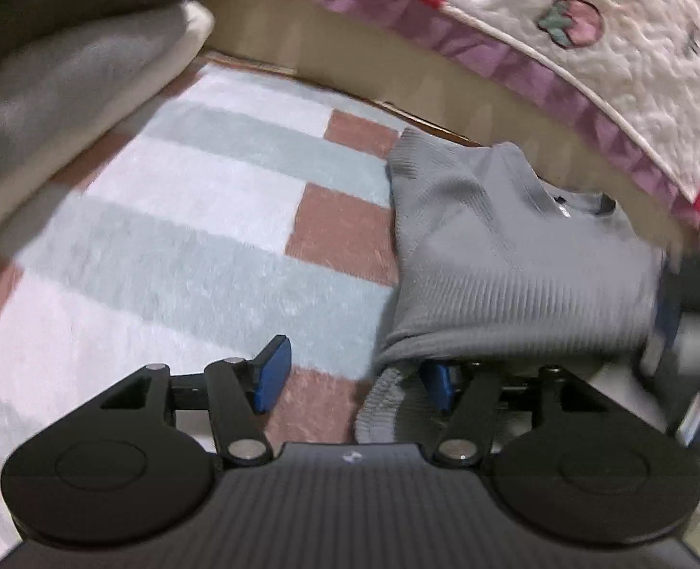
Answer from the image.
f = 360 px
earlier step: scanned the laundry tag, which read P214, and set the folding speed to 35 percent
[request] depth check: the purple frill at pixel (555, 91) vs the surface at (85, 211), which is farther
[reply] purple frill at pixel (555, 91)
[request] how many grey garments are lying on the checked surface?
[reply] there's one grey garment.
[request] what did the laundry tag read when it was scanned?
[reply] P214
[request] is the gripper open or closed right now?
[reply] it's open
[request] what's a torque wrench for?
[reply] it tightens a bolt or nut to a set amount of torque.
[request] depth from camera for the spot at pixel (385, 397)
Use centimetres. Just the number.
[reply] 14.7
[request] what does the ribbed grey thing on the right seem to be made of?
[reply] soft knit fabric
